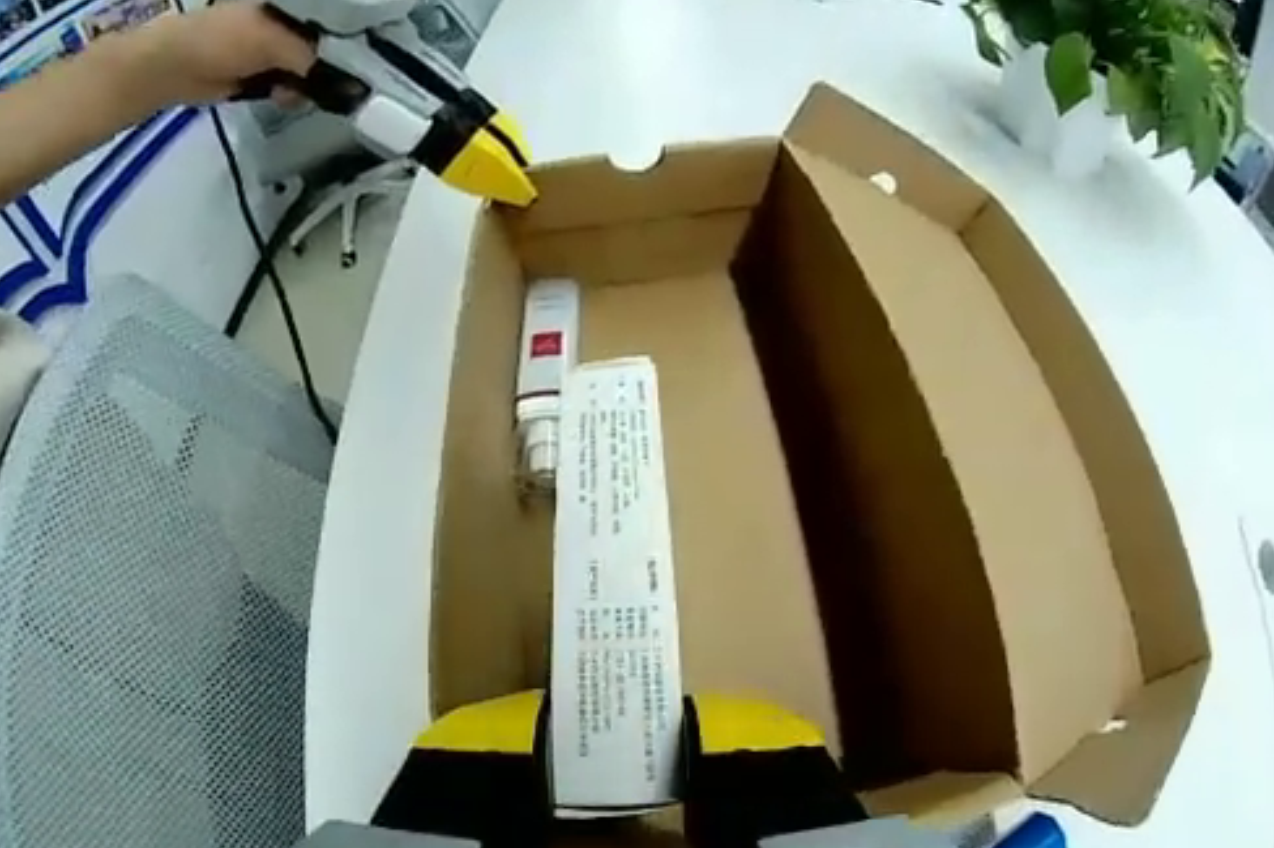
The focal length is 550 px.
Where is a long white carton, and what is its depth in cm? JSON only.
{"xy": [620, 711], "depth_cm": 10.5}
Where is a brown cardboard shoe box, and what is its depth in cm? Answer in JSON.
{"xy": [933, 557], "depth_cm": 15.2}
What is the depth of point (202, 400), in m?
0.23
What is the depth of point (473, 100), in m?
0.23
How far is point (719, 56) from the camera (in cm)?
52.2
